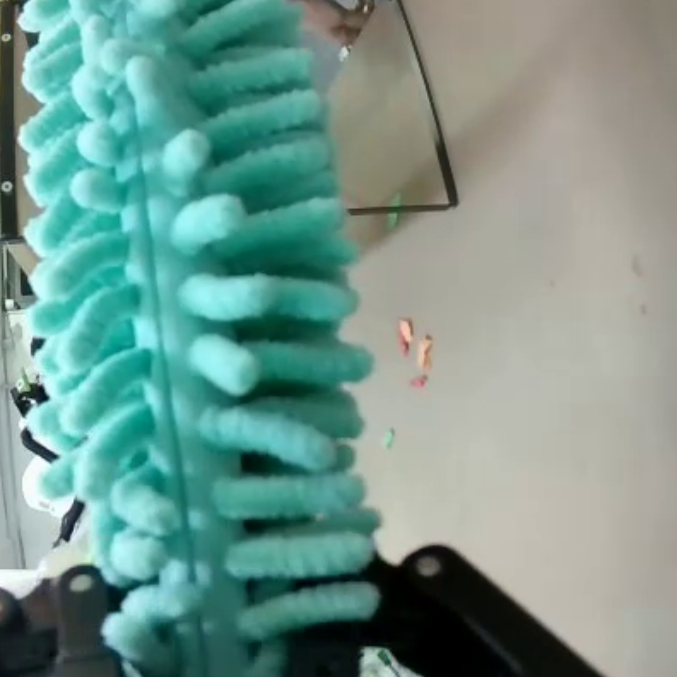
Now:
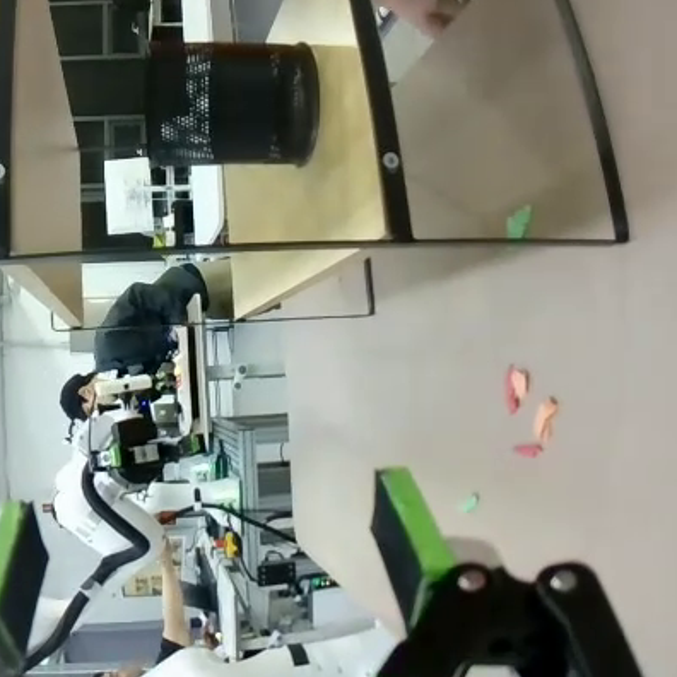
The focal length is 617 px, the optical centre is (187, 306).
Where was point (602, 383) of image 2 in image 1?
[455, 315]
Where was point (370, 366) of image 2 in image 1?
hidden
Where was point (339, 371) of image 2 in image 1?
hidden
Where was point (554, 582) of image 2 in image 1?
on the gripper
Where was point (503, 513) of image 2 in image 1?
[410, 439]
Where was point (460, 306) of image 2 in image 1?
[367, 281]
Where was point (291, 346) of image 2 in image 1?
hidden
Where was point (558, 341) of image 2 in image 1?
[425, 291]
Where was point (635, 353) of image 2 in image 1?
[470, 286]
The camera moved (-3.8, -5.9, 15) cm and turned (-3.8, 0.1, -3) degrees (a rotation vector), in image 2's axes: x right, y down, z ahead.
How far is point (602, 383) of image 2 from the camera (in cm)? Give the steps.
In image 1: (455, 315)
Lens distortion: too large to triangulate
Estimated depth ≈ 31.3 cm
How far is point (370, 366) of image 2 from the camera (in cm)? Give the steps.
In image 1: hidden, so can't triangulate
Estimated depth ≈ 69.9 cm
